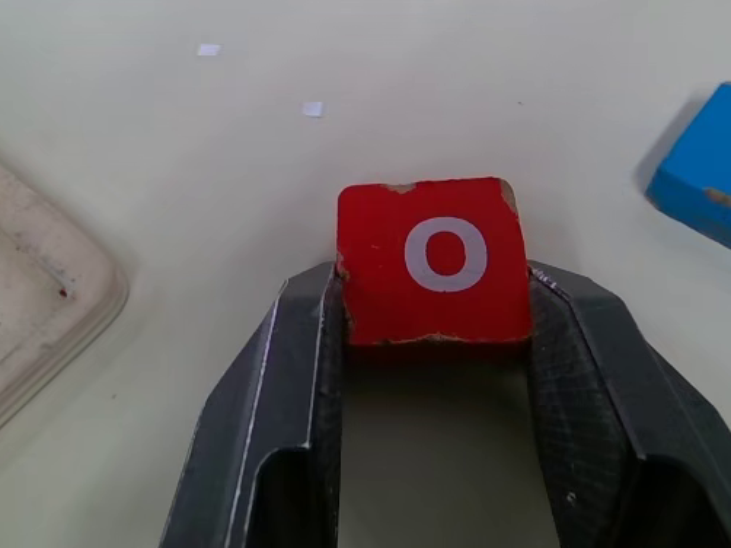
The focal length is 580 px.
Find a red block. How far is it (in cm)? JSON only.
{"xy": [436, 260], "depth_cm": 9.4}
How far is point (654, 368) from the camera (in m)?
0.07
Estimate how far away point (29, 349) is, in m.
0.10
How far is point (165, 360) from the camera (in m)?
0.10
